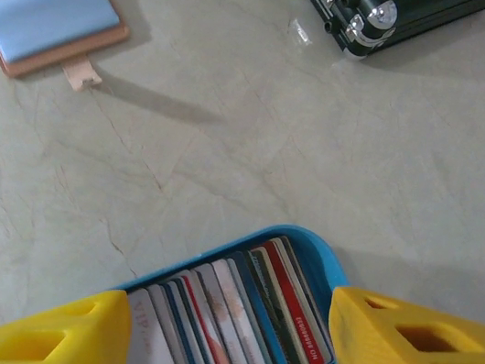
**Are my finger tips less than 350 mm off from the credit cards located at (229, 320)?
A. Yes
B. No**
A

